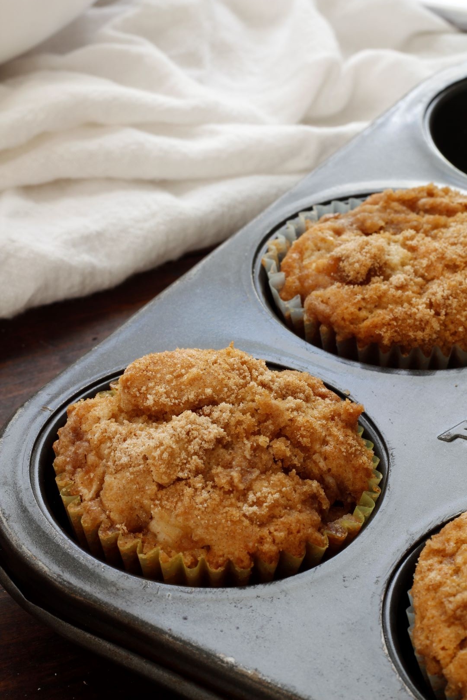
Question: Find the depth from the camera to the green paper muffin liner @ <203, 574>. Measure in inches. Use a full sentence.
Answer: The estimated depth of the green paper muffin liner @ <203, 574> from the camera is 9.7 in.

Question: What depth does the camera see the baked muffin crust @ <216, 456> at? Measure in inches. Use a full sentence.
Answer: From the lens, the baked muffin crust @ <216, 456> is about 10.1 in away.

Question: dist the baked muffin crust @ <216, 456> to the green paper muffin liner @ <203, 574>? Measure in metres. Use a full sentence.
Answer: Measured in 3D, the distance from the baked muffin crust @ <216, 456> to the green paper muffin liner @ <203, 574> is 0.025 m.

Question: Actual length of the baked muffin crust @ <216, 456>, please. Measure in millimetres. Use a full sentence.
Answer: The longest visible dimension of the baked muffin crust @ <216, 456> is 67 mm.

